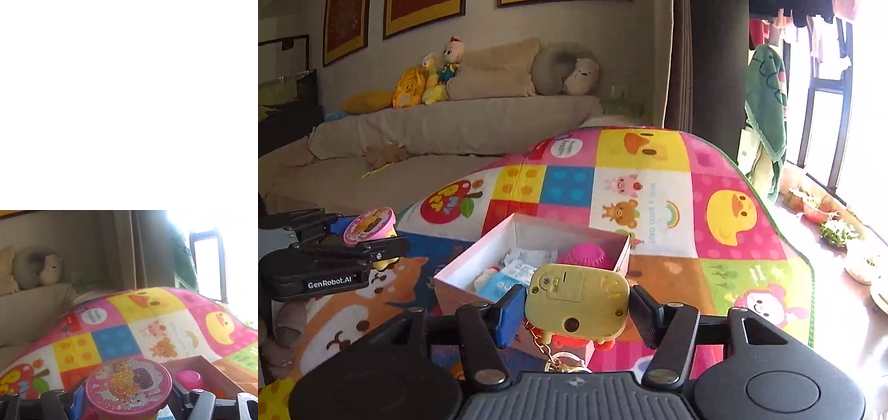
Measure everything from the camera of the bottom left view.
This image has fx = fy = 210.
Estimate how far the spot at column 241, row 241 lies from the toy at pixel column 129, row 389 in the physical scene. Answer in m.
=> Around 2.678 metres.
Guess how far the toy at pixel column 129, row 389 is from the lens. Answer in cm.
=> Around 11.2 centimetres.
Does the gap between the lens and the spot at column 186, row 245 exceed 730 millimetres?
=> Yes.
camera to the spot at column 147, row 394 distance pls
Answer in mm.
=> Around 109 millimetres.
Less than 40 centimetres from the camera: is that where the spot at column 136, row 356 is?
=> No.
